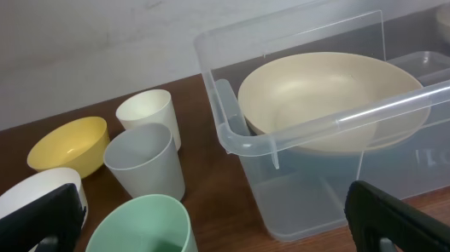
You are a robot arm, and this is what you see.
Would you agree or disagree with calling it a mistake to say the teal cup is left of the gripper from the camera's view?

disagree

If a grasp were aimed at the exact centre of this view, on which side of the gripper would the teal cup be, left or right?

left

